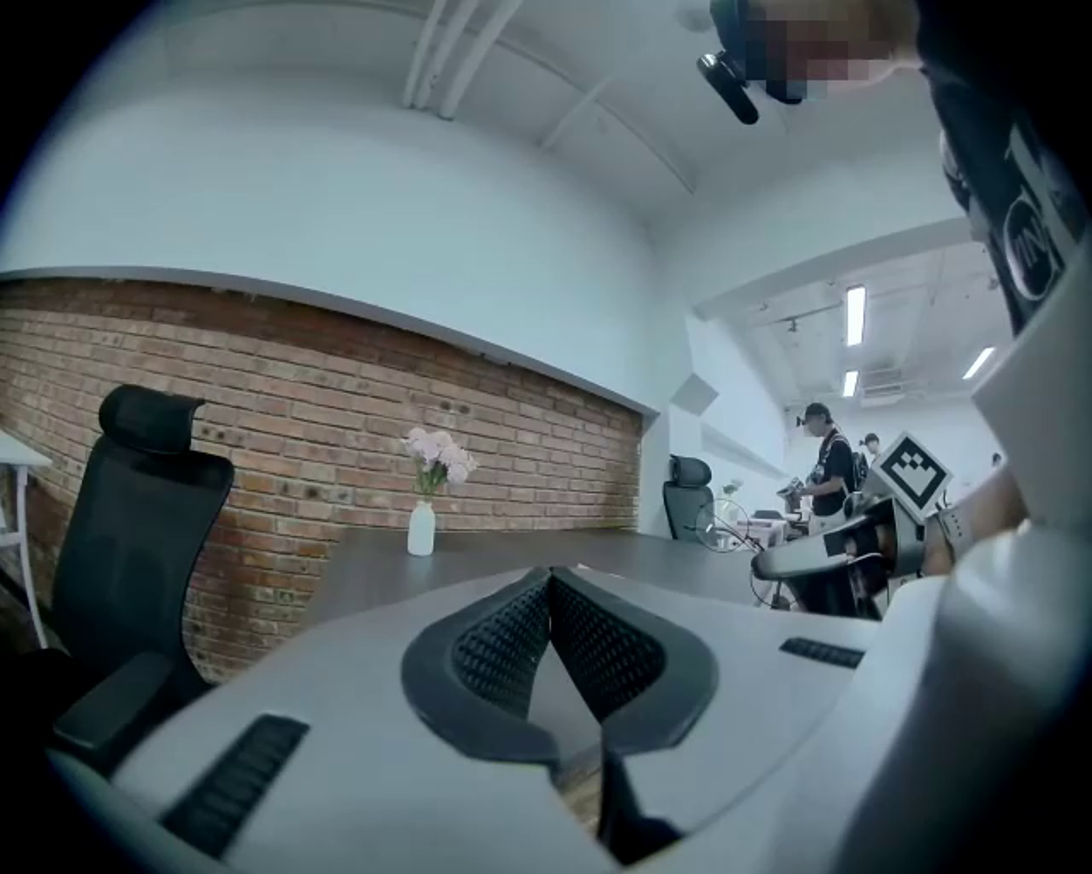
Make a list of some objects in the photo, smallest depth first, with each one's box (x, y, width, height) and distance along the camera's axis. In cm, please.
1. pink flower: [403, 428, 37, 38]; 53.3 cm
2. pink flower: [439, 442, 30, 26]; 54.2 cm
3. white vase: [408, 500, 27, 56]; 56.7 cm
4. black office chair: [662, 456, 51, 87]; 123.1 cm

